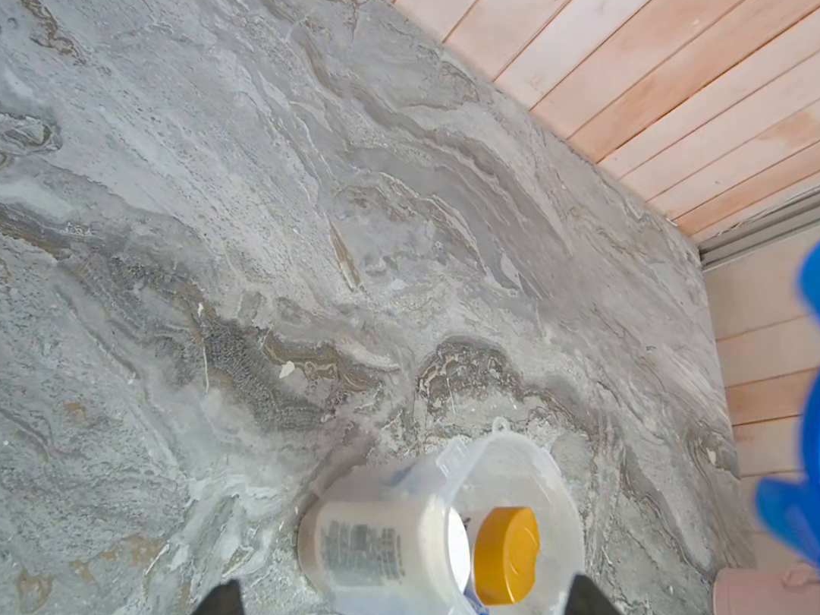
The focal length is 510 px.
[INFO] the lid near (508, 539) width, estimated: 2.7 cm.
